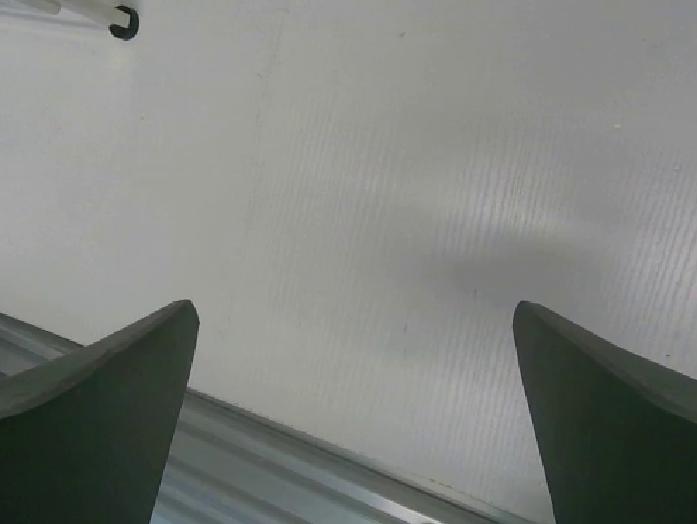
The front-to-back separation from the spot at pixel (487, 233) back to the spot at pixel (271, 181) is 5 centimeters.
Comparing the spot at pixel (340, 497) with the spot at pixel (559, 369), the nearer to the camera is the spot at pixel (559, 369).
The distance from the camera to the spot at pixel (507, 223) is 31 centimeters.
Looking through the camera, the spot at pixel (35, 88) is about 44 centimeters away.
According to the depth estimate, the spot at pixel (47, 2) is 35 centimeters from the camera.
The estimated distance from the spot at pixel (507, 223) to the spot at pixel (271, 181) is 15 centimeters.
